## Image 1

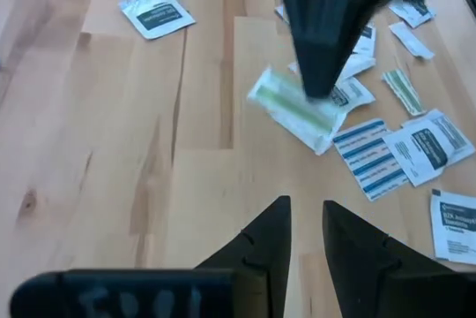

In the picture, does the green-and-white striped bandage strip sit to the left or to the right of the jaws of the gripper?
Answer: Right.
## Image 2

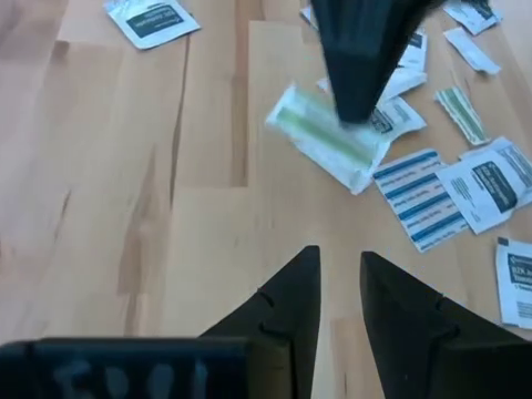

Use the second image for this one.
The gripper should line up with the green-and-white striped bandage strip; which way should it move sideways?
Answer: Right.
